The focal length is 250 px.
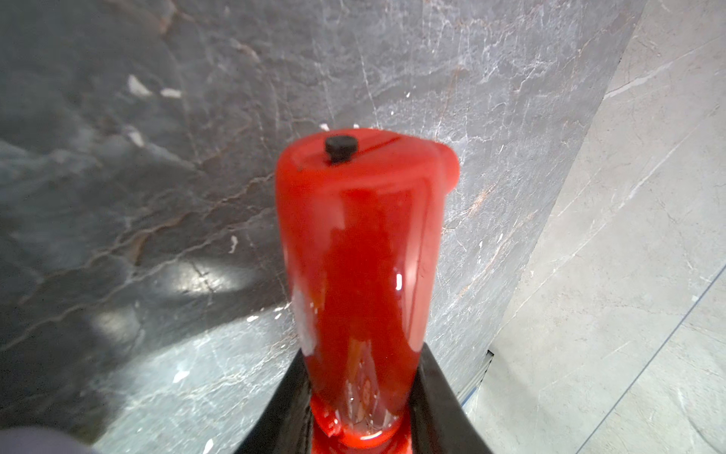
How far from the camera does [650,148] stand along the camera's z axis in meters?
0.343

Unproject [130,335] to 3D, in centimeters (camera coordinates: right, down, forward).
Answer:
(-6.3, 3.1, 6.9)

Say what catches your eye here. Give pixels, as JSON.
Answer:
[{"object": "red flashlight", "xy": [358, 255]}]

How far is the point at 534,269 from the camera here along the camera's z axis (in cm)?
46.7

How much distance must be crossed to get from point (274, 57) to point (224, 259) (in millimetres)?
56

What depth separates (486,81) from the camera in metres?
0.133

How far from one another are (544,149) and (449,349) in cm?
22.2

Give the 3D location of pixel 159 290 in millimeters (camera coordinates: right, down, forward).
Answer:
(-56, 19, 70)

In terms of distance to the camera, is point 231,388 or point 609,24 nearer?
point 231,388

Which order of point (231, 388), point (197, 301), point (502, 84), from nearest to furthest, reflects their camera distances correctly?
point (197, 301) → point (231, 388) → point (502, 84)

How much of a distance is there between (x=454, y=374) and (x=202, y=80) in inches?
17.00

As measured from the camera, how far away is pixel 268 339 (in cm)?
10.3

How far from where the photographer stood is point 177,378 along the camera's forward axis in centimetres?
8.3

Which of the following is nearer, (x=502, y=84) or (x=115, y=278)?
(x=115, y=278)

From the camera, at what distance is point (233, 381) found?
10.0cm

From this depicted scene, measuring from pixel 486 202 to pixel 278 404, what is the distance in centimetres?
18.4

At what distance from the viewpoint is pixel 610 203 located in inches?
14.95

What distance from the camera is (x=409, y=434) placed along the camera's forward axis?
7.5 centimetres
